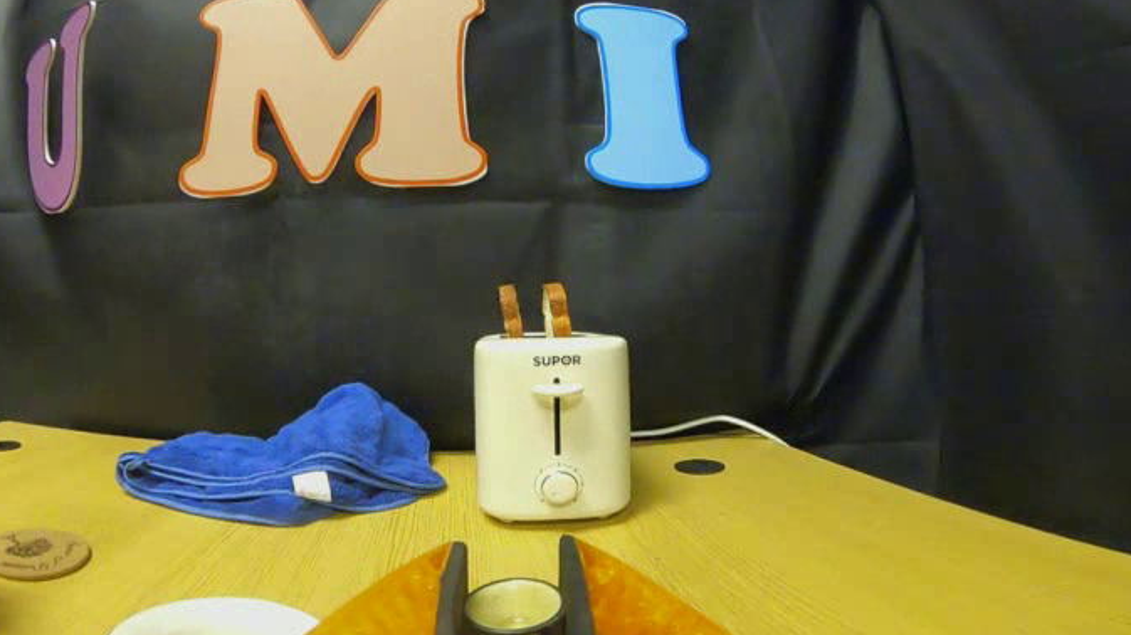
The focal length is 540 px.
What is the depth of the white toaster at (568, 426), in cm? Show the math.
Physical size ≈ 13.2 cm
Opposite edges: (476, 426), (629, 426)
Apparent size = 629 - 476 = 153 px
Depth = focal length × physical size / apparent size = 540 × 13.2 / 153 = 46.6 cm
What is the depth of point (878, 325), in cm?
69.2
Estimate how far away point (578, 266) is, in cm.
67.9
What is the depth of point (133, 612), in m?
0.218
